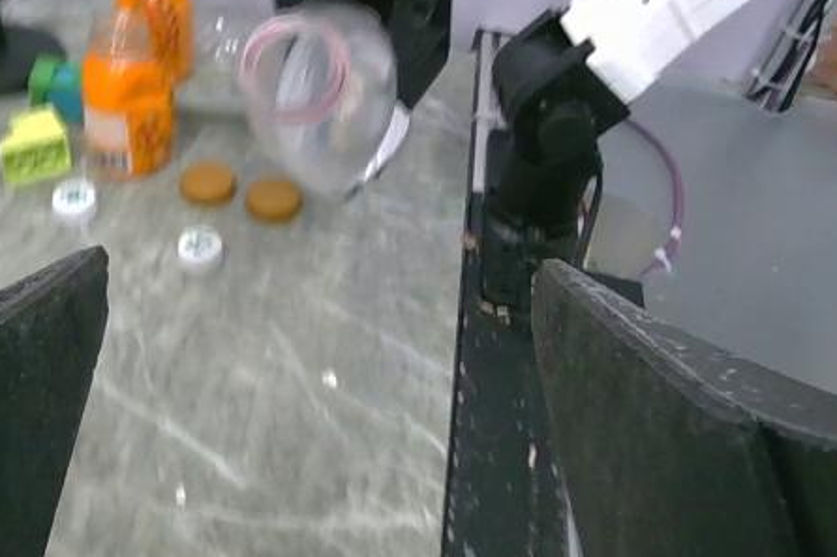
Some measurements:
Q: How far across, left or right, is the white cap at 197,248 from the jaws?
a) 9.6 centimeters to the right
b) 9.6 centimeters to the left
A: b)
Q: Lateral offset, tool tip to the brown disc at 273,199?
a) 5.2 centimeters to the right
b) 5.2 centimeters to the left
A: b)
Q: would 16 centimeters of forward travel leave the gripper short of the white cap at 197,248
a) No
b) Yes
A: b)
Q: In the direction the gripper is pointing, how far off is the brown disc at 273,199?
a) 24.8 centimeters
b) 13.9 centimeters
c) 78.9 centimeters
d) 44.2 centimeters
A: a)
